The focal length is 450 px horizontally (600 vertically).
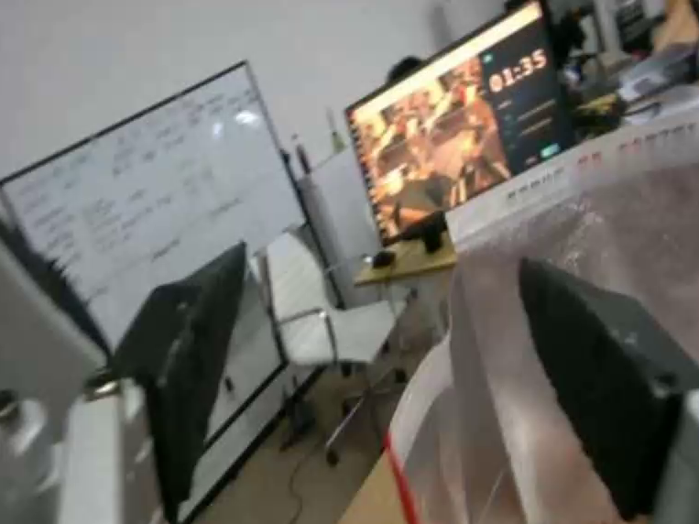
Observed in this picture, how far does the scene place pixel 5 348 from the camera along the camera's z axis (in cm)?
128.6

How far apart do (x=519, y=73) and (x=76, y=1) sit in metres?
2.682

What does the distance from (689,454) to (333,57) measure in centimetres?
410.9

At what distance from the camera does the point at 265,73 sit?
3.514 m

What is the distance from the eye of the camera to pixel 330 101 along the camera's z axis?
3.902m

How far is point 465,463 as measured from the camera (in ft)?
1.262

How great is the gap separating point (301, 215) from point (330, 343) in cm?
140.0

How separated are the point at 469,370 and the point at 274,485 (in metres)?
2.537

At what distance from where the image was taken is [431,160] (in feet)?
4.673

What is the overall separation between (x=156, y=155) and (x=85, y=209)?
1.666 ft

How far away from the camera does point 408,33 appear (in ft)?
14.910

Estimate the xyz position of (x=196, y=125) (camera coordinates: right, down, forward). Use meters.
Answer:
(-1.042, -0.696, 3.038)

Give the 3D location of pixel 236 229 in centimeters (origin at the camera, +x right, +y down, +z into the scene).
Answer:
(-78.3, -17.1, 309.3)

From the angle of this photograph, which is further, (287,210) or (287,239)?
(287,210)

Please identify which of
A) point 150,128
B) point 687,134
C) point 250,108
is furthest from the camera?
point 250,108

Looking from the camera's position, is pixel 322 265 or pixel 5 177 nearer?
pixel 5 177

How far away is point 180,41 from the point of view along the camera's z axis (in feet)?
10.156

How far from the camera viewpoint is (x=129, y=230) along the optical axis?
262.3cm

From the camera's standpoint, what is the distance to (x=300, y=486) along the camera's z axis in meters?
2.544

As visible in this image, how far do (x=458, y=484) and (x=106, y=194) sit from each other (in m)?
2.699

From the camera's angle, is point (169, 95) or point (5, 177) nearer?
point (5, 177)

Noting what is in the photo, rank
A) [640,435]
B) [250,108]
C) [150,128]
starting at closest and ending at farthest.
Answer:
[640,435], [150,128], [250,108]

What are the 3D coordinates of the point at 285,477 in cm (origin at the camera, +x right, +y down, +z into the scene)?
(-39.3, 98.9, 269.1)
